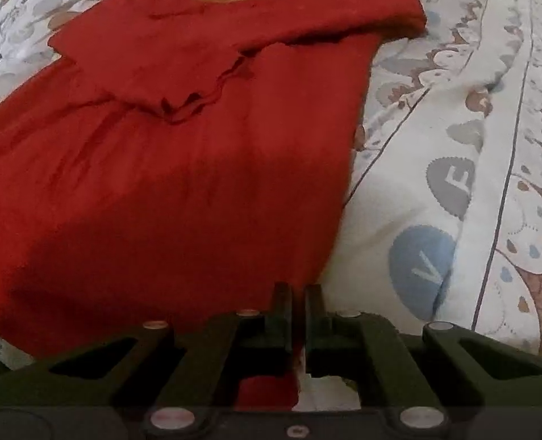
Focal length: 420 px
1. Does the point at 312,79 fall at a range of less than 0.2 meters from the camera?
nope
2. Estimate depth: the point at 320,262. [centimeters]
18.6 centimeters
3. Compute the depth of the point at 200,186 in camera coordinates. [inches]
9.4 inches
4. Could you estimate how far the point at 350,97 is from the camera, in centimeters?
27.7 centimeters
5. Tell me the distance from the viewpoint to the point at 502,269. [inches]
6.7 inches
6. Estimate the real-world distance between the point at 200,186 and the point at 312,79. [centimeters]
13.3 centimeters
